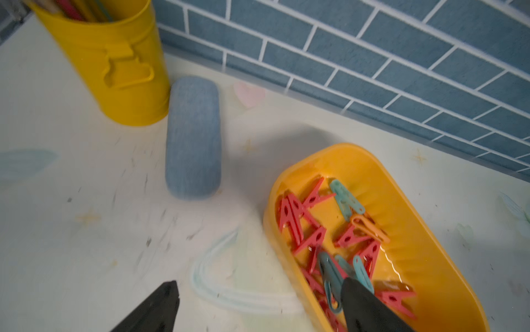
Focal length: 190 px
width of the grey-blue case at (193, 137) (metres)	0.061
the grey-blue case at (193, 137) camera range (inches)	8.3
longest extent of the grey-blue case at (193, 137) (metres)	0.154
